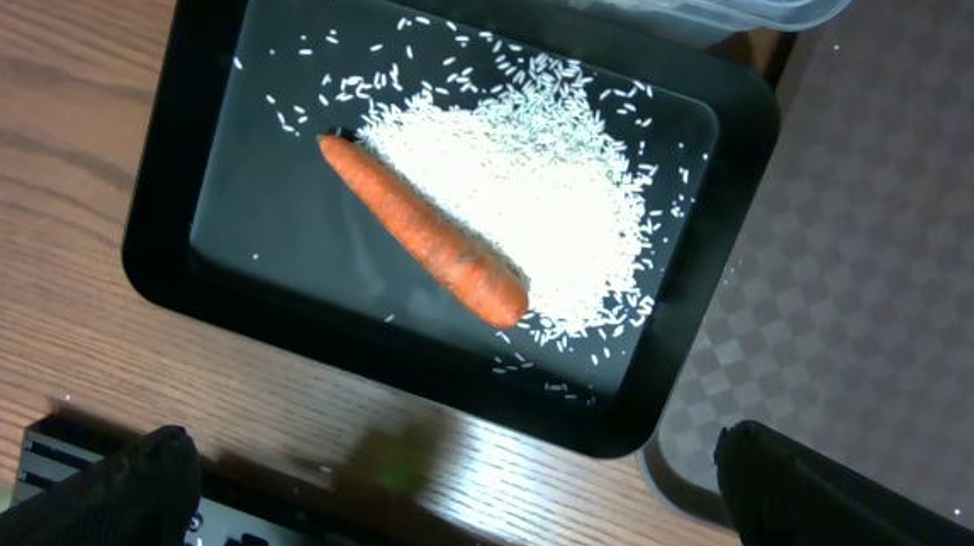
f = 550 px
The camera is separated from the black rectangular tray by 296 mm.
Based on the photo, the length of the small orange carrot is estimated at 131 mm.
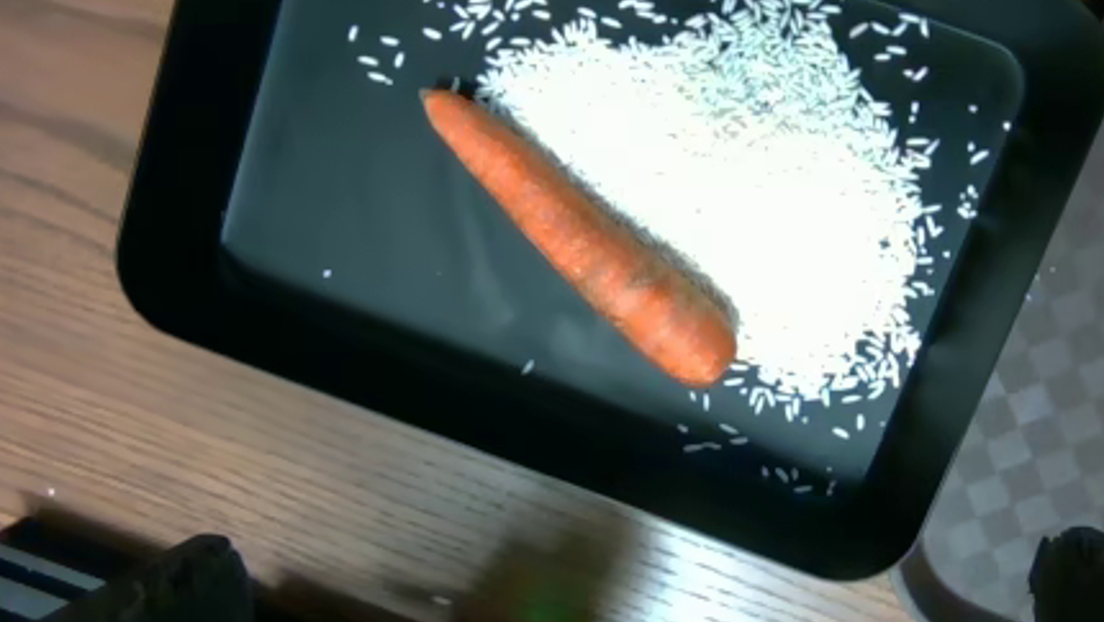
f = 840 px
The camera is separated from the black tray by 299 mm.
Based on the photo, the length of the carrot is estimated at 136 mm.
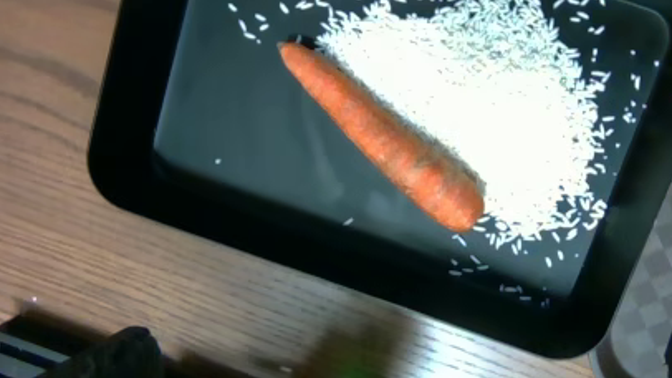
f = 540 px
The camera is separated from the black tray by 303 mm.
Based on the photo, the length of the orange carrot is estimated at 134 mm.
